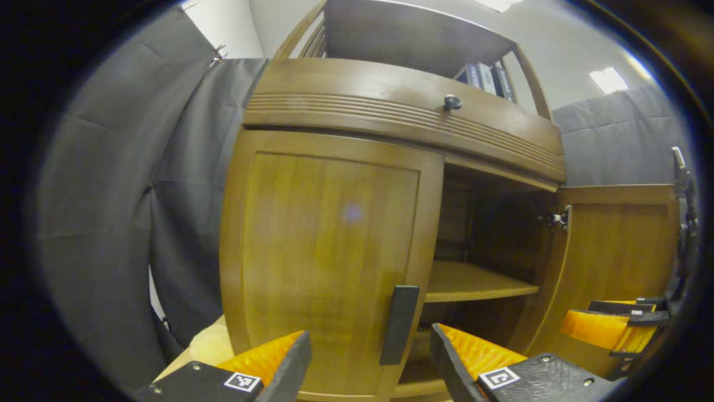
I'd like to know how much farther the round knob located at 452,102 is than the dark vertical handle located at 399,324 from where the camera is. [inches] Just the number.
1.9
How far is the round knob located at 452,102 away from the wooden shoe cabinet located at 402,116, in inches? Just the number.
3.4
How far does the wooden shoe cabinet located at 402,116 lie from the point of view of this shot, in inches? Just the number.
11.4
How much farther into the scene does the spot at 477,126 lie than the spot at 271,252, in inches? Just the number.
1.8
